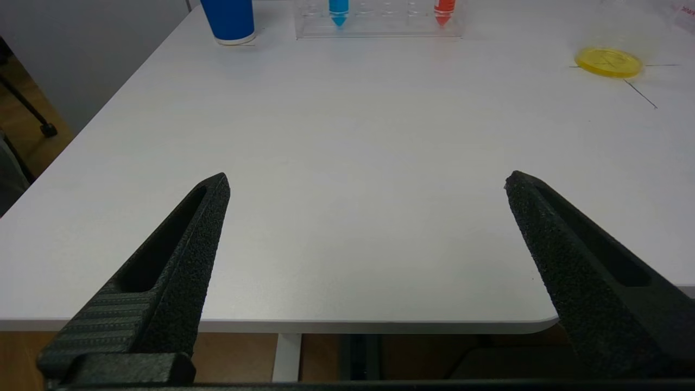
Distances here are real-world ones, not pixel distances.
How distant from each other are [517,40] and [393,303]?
0.430m

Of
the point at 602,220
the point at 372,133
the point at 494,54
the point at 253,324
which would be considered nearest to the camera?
the point at 253,324

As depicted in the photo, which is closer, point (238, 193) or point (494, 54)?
point (238, 193)

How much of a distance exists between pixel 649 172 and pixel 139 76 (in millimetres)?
585

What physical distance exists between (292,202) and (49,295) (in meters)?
0.192

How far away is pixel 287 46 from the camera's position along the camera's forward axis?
0.493 m

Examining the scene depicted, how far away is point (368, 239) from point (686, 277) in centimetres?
23.2

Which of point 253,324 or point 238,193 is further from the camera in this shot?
point 238,193

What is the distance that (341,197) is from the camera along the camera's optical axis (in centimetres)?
31.1

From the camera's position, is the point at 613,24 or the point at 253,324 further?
the point at 613,24

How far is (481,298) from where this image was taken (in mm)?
245

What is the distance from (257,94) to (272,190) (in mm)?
162

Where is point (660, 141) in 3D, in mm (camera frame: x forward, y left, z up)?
(353, -322, 52)

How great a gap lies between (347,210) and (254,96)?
0.211 m

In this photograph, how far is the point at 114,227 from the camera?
295 mm

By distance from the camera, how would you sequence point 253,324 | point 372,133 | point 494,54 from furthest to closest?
1. point 494,54
2. point 372,133
3. point 253,324

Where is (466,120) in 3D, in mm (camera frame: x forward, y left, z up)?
(381, -133, 79)

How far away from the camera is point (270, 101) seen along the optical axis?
16.32 inches

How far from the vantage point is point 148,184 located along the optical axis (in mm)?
329

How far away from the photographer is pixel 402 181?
0.322 meters

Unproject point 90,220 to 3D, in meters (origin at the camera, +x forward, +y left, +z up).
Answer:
(0.301, 0.220, -0.024)

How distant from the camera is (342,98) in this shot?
415 mm

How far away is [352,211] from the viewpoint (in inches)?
11.82
